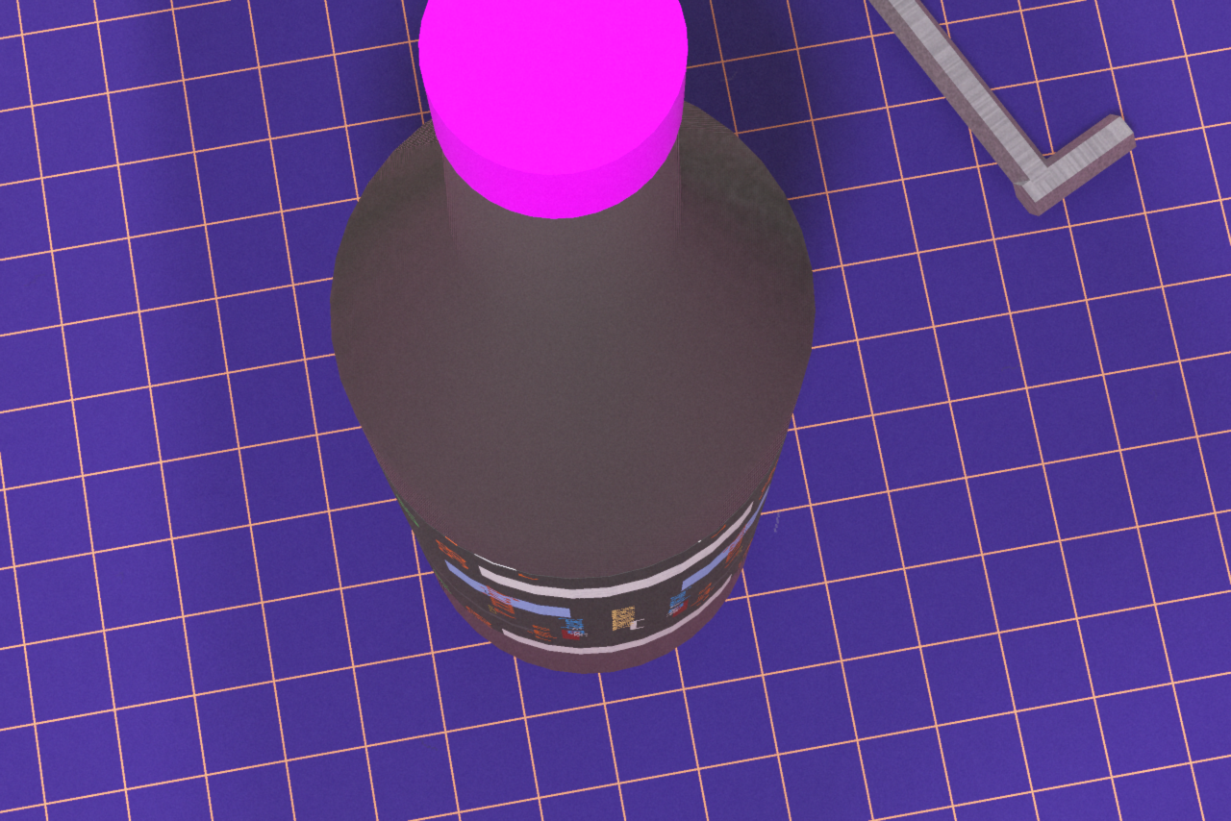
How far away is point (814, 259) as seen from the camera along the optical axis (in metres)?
0.586

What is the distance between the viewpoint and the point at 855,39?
59.8cm

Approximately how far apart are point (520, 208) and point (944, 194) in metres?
0.312

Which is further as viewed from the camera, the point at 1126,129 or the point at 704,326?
the point at 1126,129

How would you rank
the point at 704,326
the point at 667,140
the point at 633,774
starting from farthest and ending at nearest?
1. the point at 633,774
2. the point at 704,326
3. the point at 667,140

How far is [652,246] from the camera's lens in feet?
1.060

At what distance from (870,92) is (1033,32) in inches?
1.65

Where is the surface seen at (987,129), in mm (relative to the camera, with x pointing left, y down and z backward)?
(-87, -66, -584)

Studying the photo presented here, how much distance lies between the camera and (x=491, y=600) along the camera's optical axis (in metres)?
0.475

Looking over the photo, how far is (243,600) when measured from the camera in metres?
0.570

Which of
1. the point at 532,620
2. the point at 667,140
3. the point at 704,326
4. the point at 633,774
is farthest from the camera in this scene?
the point at 633,774

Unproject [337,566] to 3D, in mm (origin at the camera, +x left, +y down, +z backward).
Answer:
(63, 36, -571)

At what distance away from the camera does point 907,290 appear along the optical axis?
0.585 m

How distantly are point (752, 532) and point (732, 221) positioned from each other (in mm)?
150

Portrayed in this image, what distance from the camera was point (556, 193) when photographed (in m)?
0.283

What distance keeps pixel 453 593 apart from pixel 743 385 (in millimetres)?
164

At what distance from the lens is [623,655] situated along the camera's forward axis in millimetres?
538

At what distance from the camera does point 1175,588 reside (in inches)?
22.43

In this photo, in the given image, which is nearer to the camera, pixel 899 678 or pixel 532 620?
pixel 532 620

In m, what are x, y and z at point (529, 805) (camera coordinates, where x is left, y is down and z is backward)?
(0.019, 0.088, -0.560)

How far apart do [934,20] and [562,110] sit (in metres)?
0.330

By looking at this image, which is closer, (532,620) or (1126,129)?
(532,620)

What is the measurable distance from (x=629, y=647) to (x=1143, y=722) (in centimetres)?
12.3
